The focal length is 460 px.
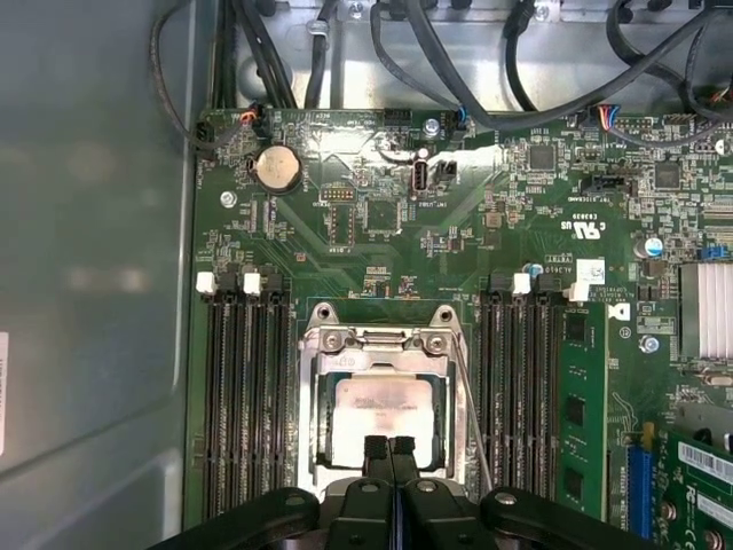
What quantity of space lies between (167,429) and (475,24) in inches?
9.52

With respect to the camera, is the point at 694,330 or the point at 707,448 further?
the point at 694,330

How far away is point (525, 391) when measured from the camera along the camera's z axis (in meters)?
0.203

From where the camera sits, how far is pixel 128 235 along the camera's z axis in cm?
16.4

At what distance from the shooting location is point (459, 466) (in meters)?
0.203

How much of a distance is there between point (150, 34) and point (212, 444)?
173 mm

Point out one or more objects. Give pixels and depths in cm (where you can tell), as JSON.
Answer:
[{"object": "grey metal cpu cover", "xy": [385, 343], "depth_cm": 20.2}, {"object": "thin wire locking lever", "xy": [477, 427]}, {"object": "grey case wall", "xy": [93, 287], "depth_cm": 14.4}]

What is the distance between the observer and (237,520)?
95 mm

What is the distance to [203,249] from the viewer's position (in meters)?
0.212

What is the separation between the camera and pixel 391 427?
198mm

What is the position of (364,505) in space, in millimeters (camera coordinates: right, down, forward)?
(0, 51, 102)

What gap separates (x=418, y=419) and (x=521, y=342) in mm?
58

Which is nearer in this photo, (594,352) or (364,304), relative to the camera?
(594,352)

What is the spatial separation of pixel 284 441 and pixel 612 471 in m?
0.148

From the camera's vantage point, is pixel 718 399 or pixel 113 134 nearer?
pixel 113 134

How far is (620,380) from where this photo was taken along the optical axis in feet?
0.670

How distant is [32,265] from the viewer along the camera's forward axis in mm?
117

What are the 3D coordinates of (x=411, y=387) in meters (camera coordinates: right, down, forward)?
(0.021, 0.047, 0.199)
